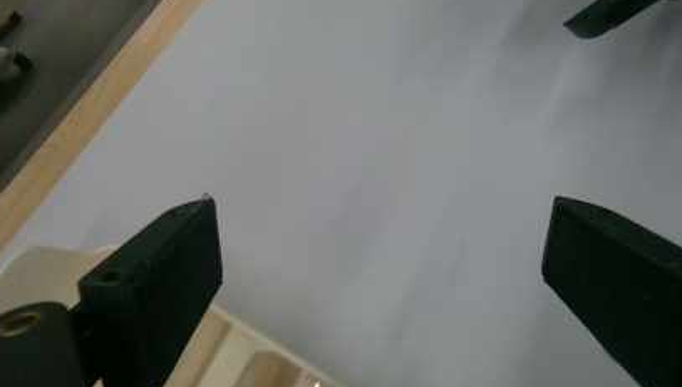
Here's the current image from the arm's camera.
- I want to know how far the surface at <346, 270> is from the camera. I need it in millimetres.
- About 250 mm.
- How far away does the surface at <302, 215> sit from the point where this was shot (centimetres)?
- About 27.3 cm.
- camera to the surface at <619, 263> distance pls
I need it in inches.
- About 2.8 in.
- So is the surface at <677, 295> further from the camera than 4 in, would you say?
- No.
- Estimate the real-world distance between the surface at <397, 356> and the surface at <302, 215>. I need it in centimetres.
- About 11.6 cm.
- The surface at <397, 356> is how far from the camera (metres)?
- About 0.223 m.
